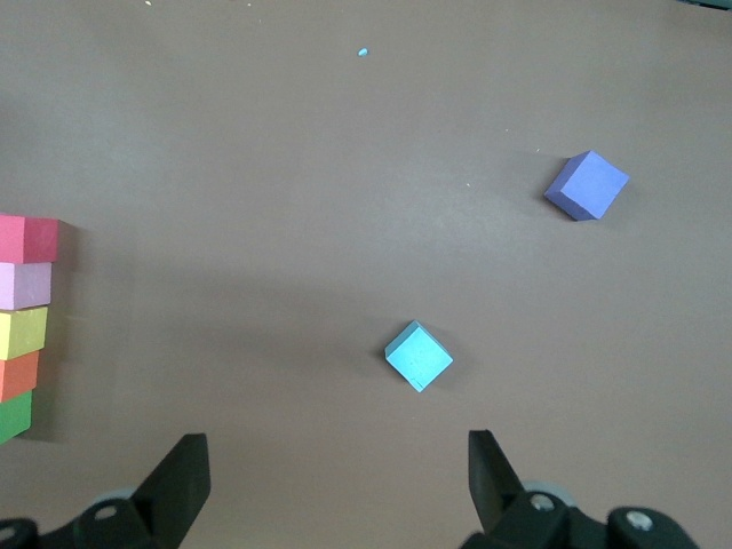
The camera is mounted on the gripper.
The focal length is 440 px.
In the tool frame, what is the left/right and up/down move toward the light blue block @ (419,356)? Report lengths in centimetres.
right: 7.8 and down: 8.5
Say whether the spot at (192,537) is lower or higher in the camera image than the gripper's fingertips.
lower
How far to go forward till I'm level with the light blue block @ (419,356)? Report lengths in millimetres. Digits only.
382
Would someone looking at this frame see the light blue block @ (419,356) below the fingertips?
no
